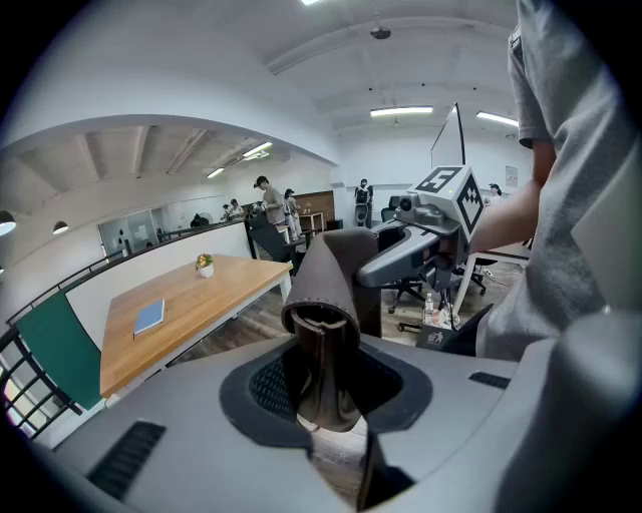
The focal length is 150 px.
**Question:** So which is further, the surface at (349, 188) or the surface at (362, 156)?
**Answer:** The surface at (349, 188)

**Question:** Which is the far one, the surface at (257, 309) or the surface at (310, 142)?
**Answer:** The surface at (310, 142)

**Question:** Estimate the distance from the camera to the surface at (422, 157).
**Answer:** ~3.07 m

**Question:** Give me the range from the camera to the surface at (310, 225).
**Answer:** ~4.97 m

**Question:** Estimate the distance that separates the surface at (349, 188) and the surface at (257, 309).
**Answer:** ~4.14 m

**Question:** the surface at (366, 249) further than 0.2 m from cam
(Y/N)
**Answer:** N

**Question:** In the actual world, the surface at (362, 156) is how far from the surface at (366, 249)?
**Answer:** ~4.72 m

